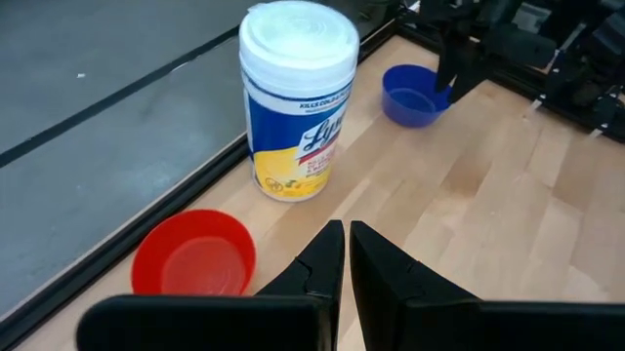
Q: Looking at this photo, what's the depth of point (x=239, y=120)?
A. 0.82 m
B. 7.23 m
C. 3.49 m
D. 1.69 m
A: D.
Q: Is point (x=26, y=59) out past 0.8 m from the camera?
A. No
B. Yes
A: B.
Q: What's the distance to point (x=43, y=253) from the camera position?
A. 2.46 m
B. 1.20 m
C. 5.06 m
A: B.
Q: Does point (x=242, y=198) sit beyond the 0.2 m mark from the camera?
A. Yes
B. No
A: A.
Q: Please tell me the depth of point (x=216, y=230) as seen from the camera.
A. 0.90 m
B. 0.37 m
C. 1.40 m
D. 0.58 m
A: B.
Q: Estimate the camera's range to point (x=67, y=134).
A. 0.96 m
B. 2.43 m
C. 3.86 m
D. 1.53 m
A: D.
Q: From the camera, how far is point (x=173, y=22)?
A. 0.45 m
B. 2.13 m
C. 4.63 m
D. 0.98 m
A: B.
